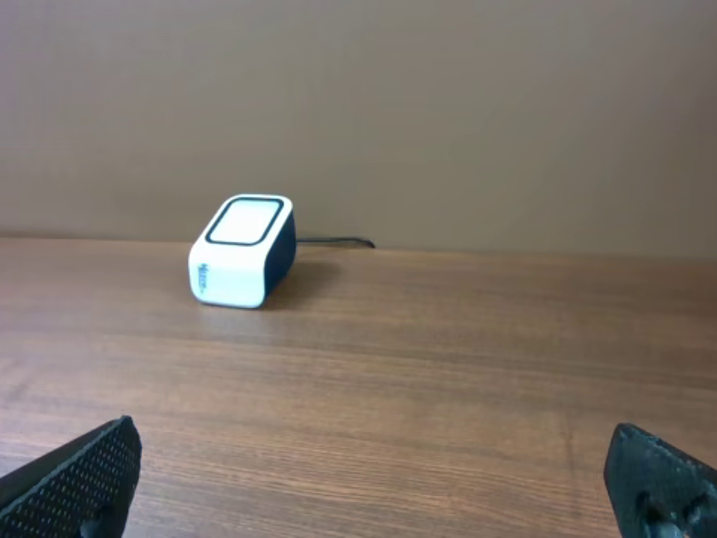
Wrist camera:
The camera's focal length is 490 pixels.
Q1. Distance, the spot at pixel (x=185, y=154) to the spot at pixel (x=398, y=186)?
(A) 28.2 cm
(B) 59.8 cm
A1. A

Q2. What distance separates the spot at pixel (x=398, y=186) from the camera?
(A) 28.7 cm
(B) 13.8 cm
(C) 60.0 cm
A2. C

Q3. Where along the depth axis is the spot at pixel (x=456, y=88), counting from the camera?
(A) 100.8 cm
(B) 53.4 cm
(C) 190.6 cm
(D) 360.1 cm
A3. B

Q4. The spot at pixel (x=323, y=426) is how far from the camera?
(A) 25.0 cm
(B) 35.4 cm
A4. B

